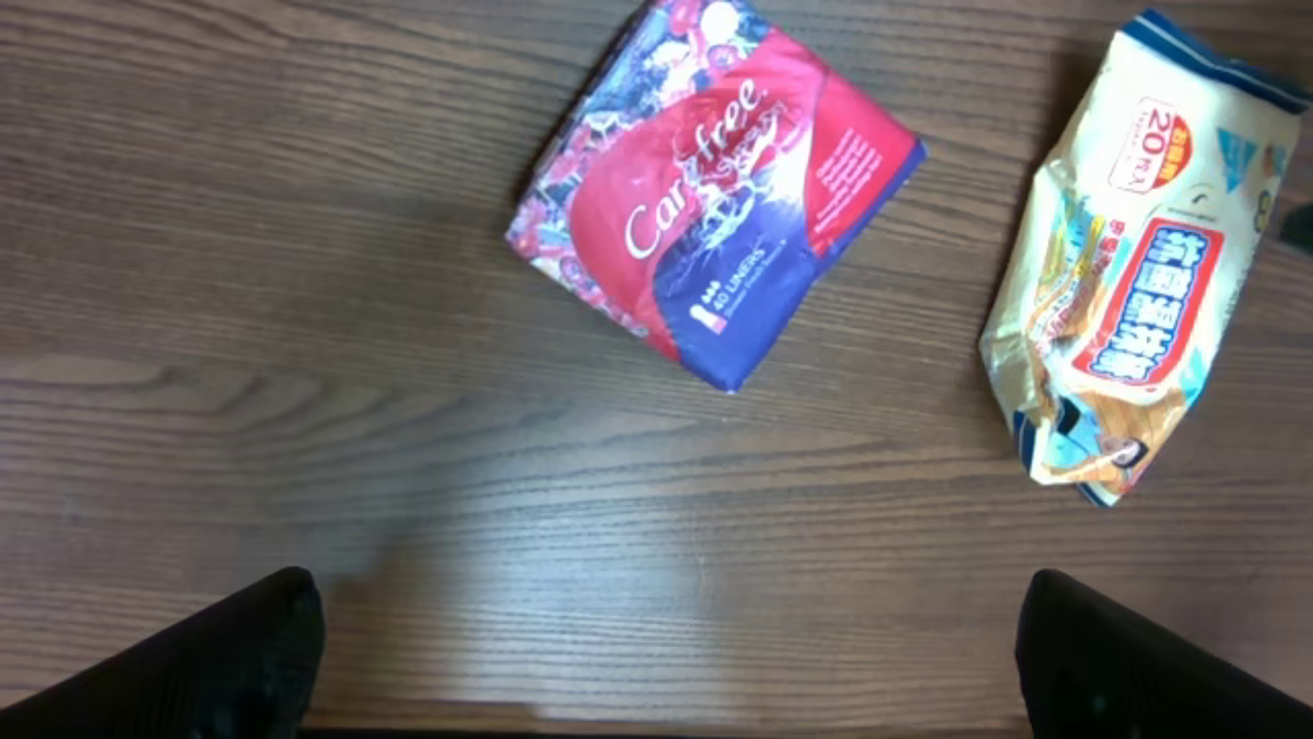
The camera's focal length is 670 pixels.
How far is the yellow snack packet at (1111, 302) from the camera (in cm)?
30.3
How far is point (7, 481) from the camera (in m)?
0.31
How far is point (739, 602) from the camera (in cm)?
38.0
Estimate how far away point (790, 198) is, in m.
0.26
